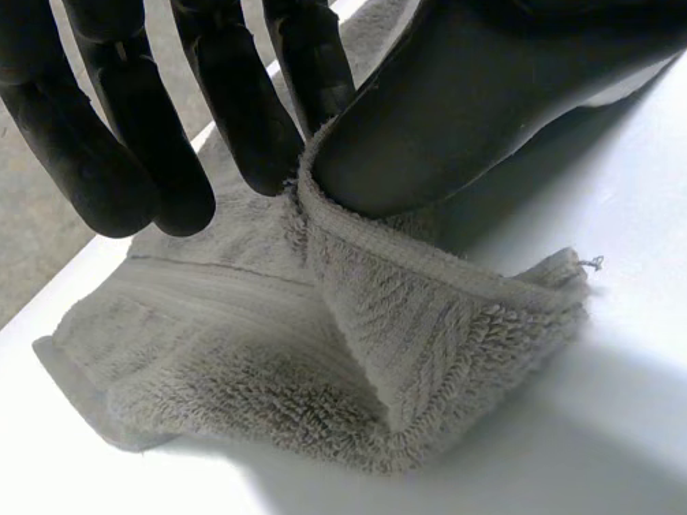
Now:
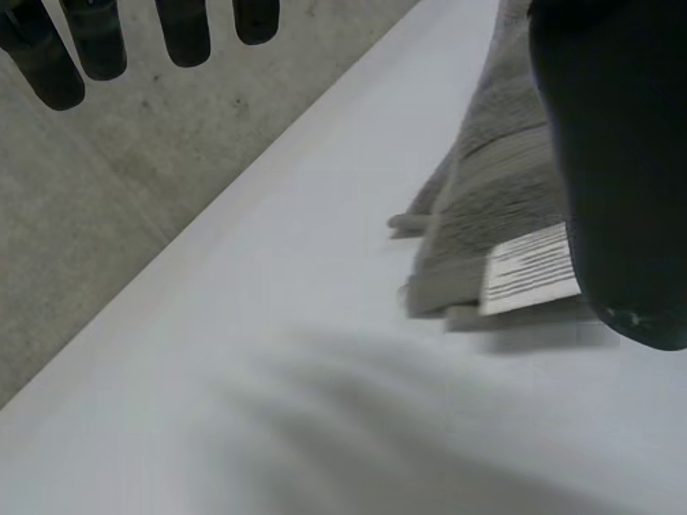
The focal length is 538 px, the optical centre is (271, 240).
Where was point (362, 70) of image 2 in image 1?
out of view
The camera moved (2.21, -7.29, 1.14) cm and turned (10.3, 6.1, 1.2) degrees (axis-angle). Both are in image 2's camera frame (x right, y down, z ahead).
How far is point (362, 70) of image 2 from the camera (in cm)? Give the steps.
Same point in image 1: out of view, so can't triangulate
Depth: about 78.5 cm
